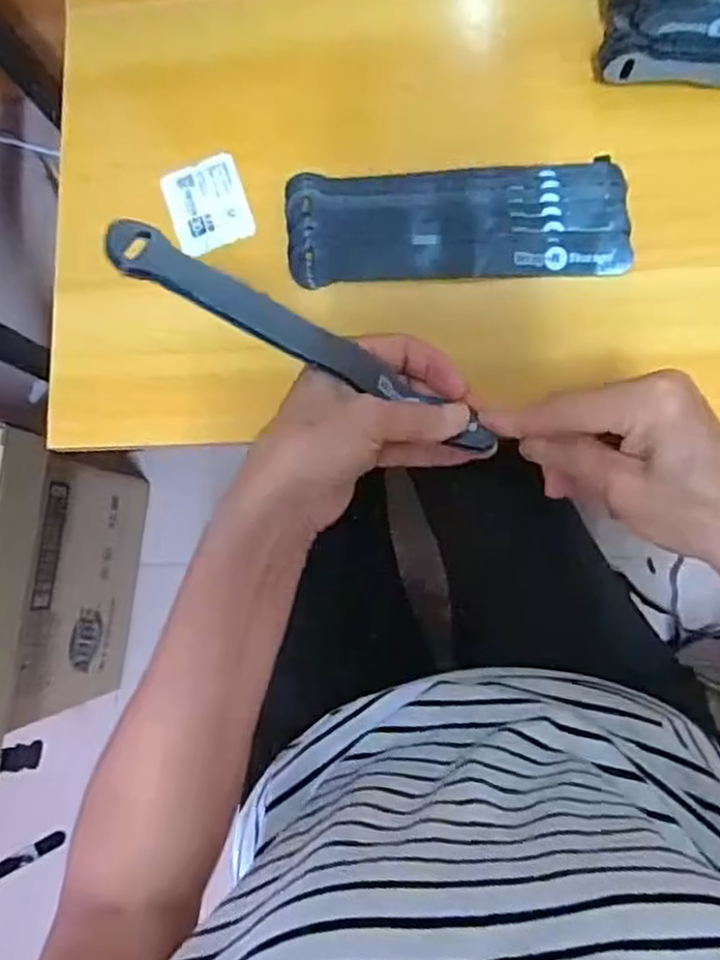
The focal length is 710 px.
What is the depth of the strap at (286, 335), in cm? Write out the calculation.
Opposite edges: (104, 234), (495, 438)
Real size ≈ 20.2 cm
Size in pixels = sqrt((495 - 104)^2 + (438 - 234)^2) = 441 px
Distance from the camera = focal length * real size / size in pixels = 710 * 20.2 / 441 = 32.5 cm
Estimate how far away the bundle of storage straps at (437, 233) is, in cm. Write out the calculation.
Opposite edges: (287, 233), (630, 215)
Real size ≈ 20.7 cm
Size in pixels = sqrt((630 - 287)^2 + (233 - 215)^2) = 343 px
Distance from the camera = focal length * real size / size in pixels = 710 * 20.7 / 343 = 42.8 cm
